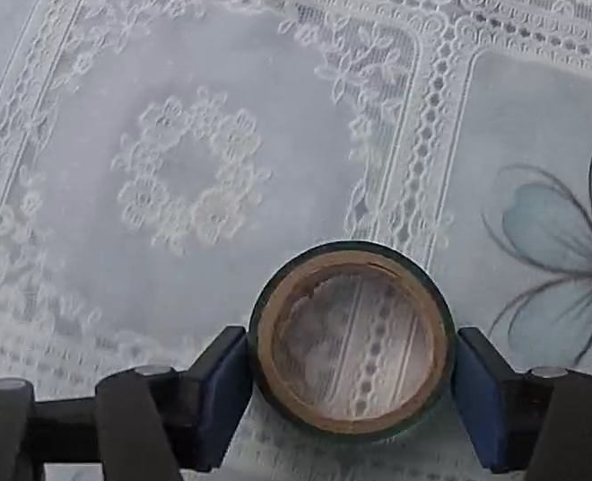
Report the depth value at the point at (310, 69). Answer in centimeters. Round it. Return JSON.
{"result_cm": 19}

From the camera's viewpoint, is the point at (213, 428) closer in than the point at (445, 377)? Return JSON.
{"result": true}

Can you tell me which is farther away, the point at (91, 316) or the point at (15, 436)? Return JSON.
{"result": "point at (91, 316)"}

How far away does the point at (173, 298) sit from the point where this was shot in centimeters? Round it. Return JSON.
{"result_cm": 18}

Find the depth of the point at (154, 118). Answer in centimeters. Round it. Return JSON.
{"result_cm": 19}

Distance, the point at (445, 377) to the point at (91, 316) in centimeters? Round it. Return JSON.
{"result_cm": 10}

